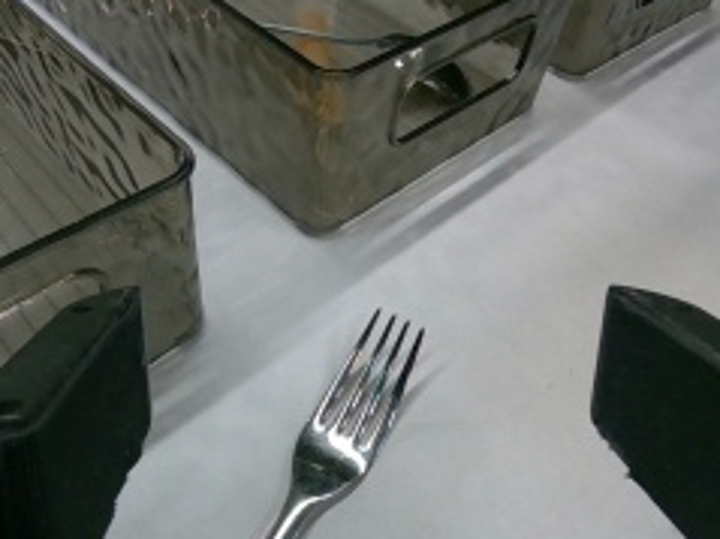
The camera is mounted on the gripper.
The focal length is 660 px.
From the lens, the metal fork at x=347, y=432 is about 20.9 cm away.
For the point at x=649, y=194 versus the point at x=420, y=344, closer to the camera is the point at x=420, y=344.
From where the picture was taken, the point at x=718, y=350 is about 7.9 cm away.
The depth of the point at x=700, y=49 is 38.9 cm.
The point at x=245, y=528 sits 18.7 cm from the camera.
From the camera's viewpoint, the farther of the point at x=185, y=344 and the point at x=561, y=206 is the point at x=561, y=206.
